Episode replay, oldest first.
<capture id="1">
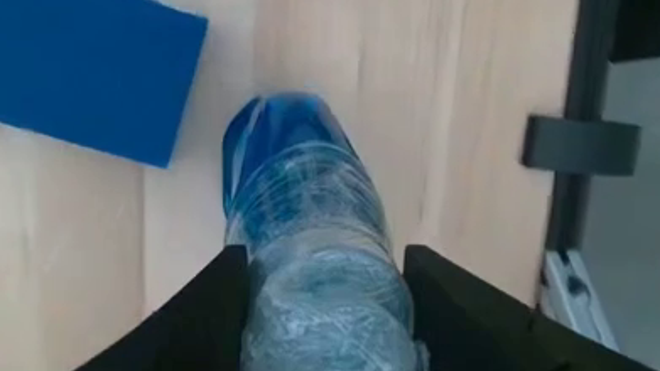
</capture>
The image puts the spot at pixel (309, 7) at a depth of 0.233m.
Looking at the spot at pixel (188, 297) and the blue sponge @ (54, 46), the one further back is the blue sponge @ (54, 46).
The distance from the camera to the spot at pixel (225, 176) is 0.218m.
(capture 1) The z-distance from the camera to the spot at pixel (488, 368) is 0.071m.
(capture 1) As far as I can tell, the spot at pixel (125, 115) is 0.211m from the camera.
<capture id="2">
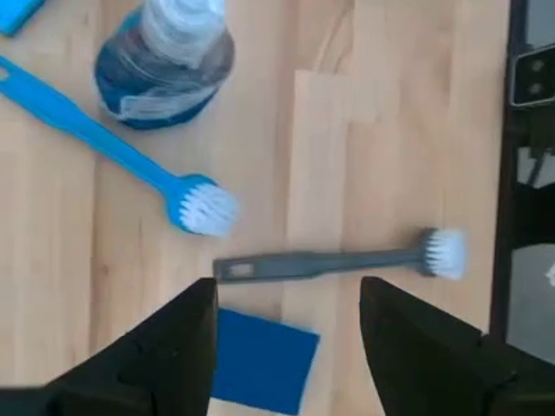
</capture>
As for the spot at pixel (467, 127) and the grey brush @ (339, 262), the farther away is the spot at pixel (467, 127).
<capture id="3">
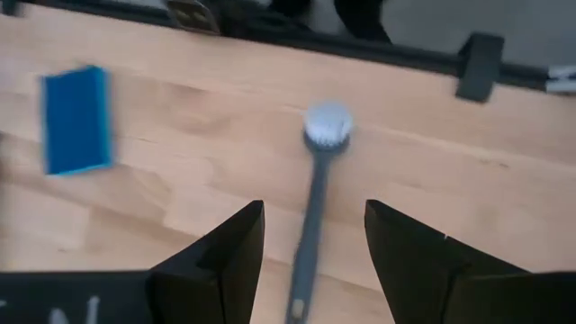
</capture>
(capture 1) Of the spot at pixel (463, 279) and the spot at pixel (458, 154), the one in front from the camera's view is the spot at pixel (463, 279).
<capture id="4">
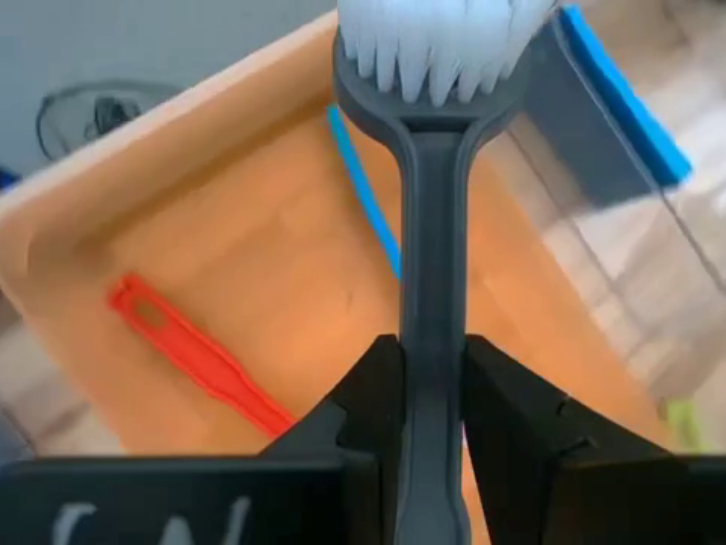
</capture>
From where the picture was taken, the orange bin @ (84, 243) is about 0.231m away.
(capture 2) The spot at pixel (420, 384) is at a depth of 0.076m.
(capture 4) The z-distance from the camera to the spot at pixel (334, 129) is 0.257m.
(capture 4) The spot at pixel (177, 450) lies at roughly 0.239m from the camera.
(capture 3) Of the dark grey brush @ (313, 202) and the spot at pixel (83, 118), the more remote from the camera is the spot at pixel (83, 118).
